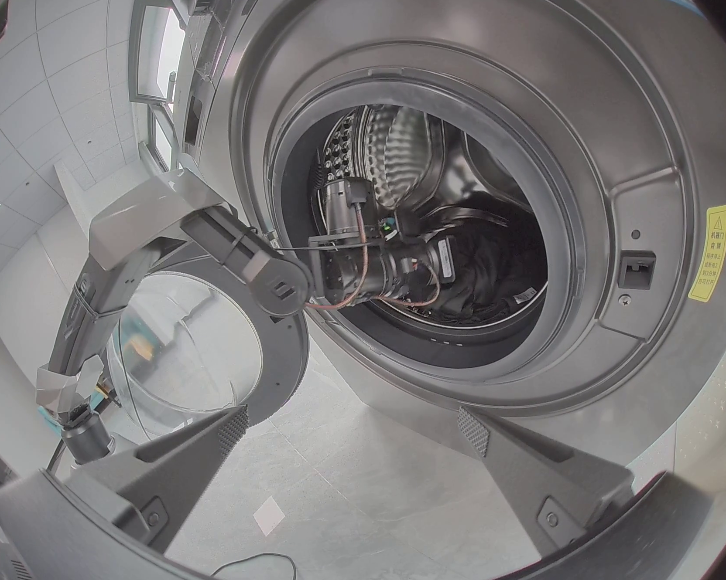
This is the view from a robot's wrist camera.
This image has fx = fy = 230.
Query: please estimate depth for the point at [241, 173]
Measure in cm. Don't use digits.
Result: Twenty-five centimetres.
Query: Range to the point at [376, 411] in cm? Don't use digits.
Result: Sixty centimetres.
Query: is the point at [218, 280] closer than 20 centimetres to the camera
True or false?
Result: False.
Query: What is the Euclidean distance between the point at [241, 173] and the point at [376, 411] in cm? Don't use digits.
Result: Sixty-four centimetres.
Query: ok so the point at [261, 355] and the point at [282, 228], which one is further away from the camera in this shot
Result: The point at [261, 355].
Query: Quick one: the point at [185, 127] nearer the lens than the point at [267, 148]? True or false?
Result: False.
